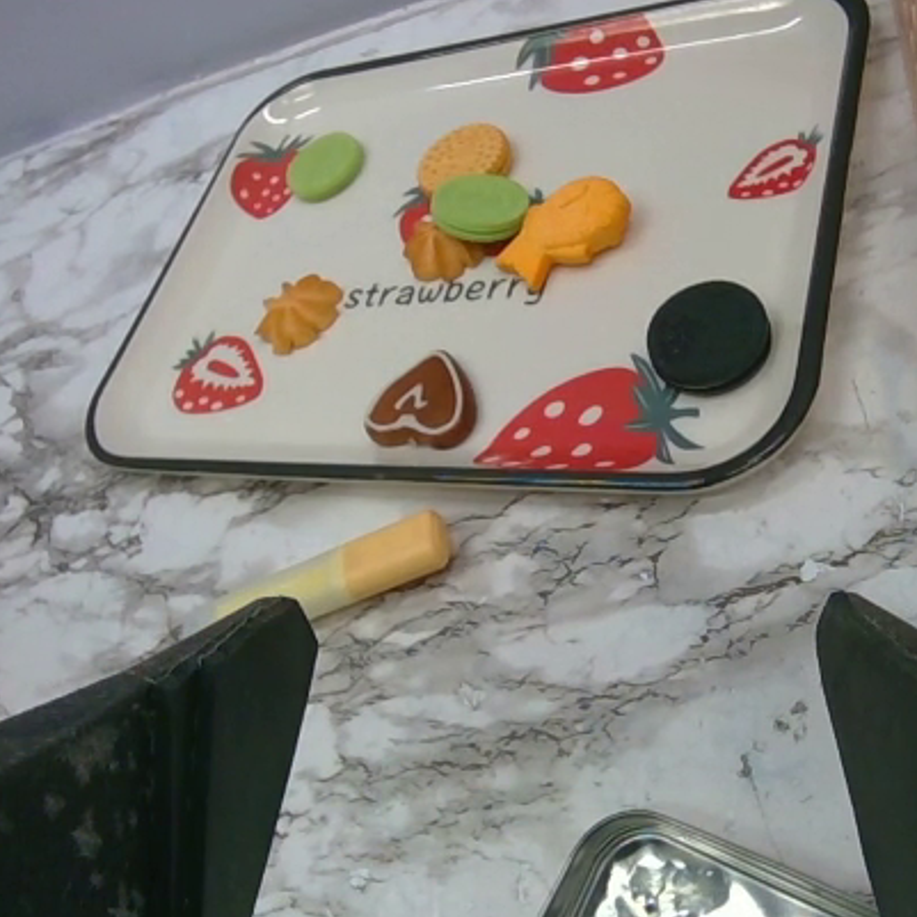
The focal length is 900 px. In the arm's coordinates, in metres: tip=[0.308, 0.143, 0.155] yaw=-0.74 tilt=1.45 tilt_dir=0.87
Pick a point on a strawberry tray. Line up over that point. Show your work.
Strawberry tray: at (291, 348)
Where the gripper would land: (747, 812)
Offset right in the image ≈ -0.191 m
Offset up in the image ≈ 0.230 m
Image right, in the arm's axes = (cos(yaw), sin(yaw)) = (cos(-0.74), sin(-0.74)) = (0.738, -0.674)
Image up, in the arm's axes = (-sin(yaw), cos(yaw)) = (0.674, 0.738)
Move = offset right * image right + offset up * image up = -0.191 * (0.738, -0.674) + 0.230 * (0.674, 0.738) = (0.014, 0.298) m
Target = tip + move = (0.308, 0.143) + (0.014, 0.298) = (0.322, 0.441) m
Length of the move = sqrt(0.014^2 + 0.298^2) = 0.298 m
Lined up already (within 0.02 m)? 0.298 >= 0.02, so no
